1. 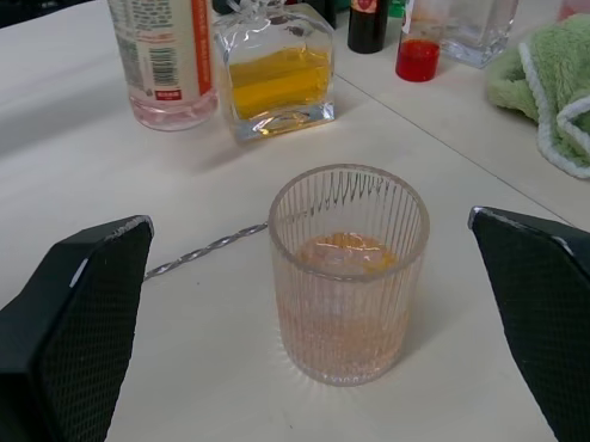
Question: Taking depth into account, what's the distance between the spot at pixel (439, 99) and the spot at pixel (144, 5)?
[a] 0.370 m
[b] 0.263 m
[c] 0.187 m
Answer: b

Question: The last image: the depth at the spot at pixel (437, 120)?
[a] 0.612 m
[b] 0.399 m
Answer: b

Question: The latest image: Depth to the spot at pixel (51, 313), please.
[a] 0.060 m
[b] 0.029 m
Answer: a

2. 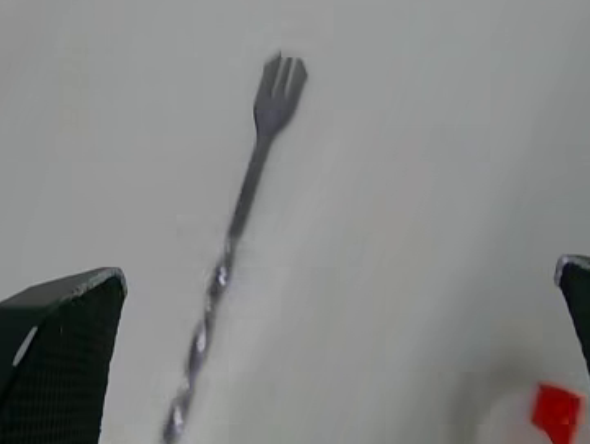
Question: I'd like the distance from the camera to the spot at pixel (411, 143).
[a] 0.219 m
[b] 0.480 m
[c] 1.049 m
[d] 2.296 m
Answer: a

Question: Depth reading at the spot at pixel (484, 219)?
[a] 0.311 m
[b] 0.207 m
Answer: b

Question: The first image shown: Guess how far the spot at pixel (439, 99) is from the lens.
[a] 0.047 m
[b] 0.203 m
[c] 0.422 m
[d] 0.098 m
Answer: c

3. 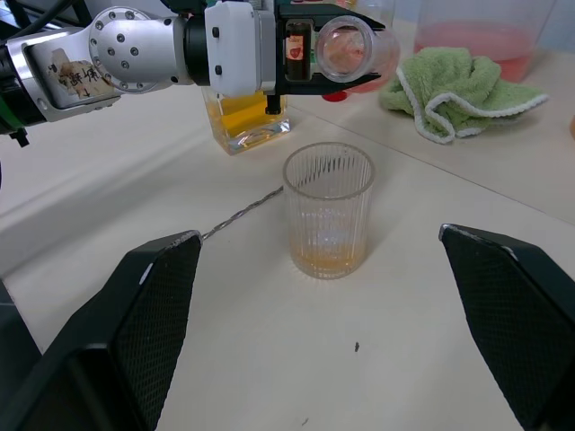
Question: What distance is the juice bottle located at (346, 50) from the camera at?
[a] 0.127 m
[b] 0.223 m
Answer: b

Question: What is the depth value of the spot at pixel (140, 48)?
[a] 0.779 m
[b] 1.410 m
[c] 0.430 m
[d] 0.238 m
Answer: d

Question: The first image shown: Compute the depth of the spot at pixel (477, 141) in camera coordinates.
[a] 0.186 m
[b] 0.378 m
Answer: b

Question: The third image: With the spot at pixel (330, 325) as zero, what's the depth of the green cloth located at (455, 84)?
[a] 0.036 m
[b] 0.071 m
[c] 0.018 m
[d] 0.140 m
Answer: d

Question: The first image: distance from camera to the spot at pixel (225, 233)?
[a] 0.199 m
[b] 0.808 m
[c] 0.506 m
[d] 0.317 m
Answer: d

